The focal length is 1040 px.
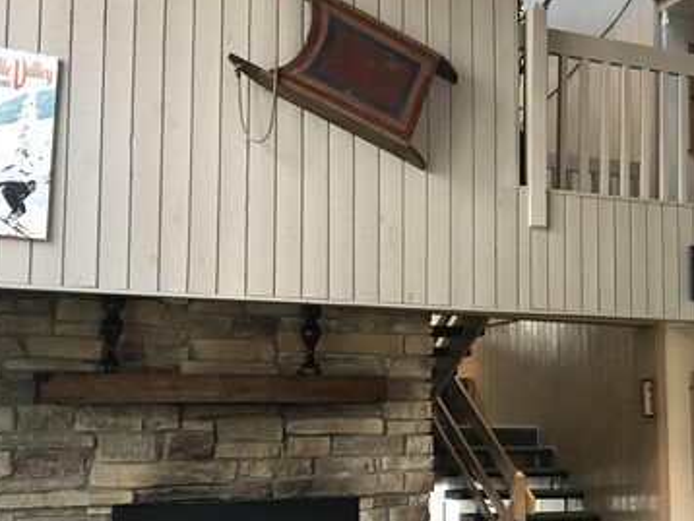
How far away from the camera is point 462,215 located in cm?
486

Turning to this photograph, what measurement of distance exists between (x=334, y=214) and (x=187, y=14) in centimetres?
104

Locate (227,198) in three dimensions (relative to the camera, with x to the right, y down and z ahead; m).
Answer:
(-0.50, -0.26, 4.50)

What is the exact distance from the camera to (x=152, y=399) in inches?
201

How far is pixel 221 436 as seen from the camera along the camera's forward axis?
546 centimetres

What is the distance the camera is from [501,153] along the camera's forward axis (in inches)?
196

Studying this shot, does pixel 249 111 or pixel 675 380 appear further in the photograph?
pixel 675 380

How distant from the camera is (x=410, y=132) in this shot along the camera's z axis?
471 centimetres

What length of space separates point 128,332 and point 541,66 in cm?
245

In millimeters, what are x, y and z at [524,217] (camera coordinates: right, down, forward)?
(858, -207, 4974)

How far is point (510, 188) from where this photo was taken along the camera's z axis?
4.97m

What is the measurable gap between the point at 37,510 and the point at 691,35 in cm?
627

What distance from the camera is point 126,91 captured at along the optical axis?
14.5ft

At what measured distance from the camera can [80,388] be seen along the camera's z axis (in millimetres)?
5040

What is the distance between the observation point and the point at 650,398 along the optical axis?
768cm

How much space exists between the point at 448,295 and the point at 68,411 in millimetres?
1983

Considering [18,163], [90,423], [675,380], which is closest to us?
[18,163]

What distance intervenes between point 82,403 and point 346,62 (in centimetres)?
207

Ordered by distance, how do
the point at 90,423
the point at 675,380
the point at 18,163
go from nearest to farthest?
the point at 18,163 < the point at 90,423 < the point at 675,380

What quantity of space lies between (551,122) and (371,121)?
12.4ft

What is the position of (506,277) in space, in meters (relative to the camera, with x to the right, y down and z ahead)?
(0.76, 0.08, 4.90)

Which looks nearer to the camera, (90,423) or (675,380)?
(90,423)

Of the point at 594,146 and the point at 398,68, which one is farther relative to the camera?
the point at 594,146
